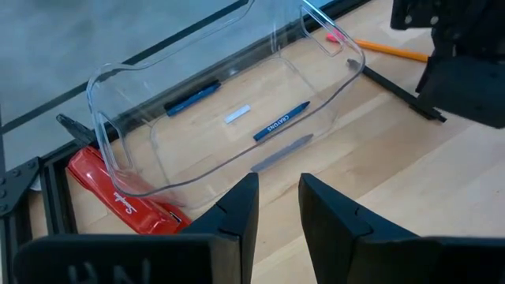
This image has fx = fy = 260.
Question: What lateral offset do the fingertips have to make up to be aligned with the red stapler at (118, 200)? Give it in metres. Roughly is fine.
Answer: Approximately 0.15 m left.

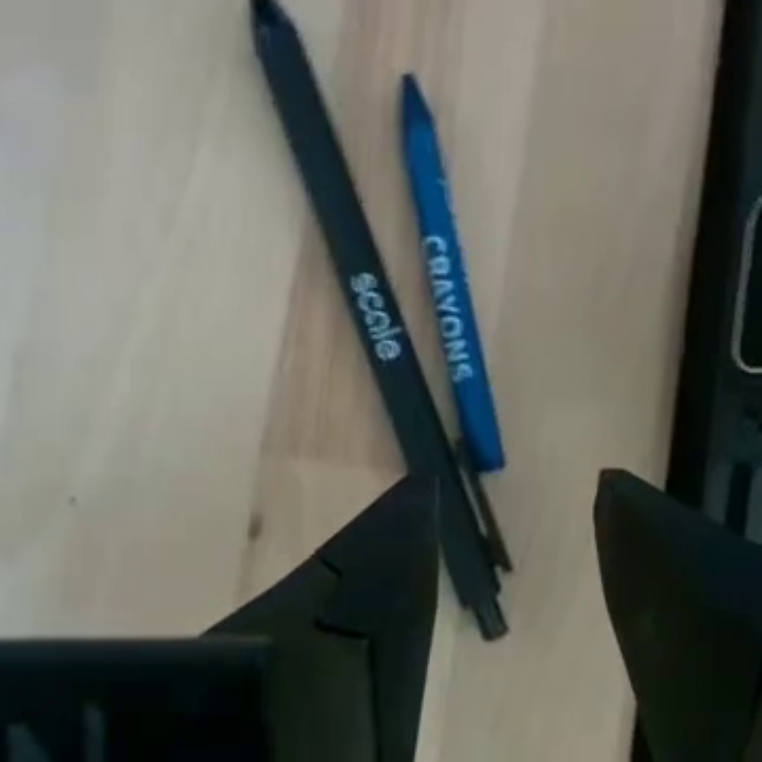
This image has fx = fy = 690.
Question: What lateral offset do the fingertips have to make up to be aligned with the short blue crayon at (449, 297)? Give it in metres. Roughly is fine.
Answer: Approximately 0.01 m left.

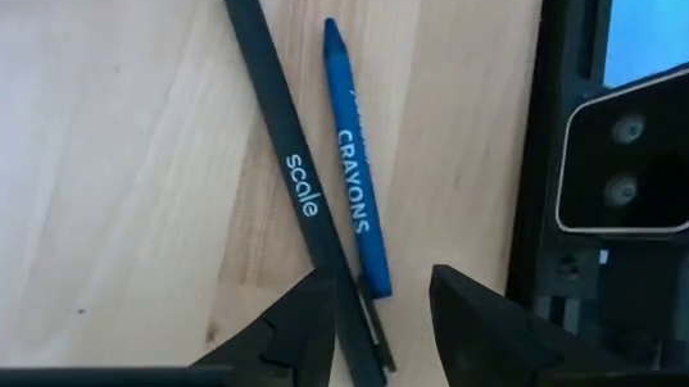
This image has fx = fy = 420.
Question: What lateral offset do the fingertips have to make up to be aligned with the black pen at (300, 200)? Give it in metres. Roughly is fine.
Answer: Approximately 0.02 m left.

